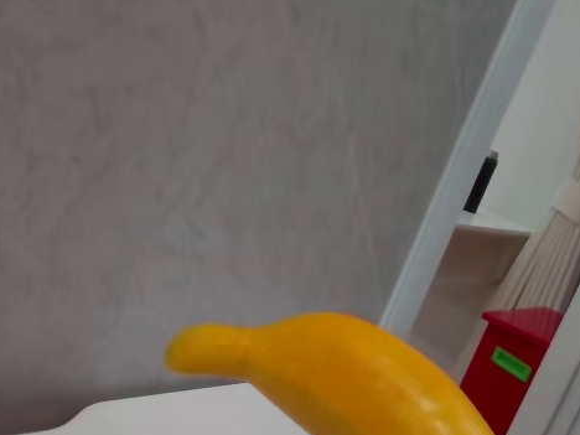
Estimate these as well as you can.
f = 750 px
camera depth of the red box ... 150.0 cm
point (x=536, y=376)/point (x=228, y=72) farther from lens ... point (x=536, y=376)
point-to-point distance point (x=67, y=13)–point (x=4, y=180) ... 10.7 cm
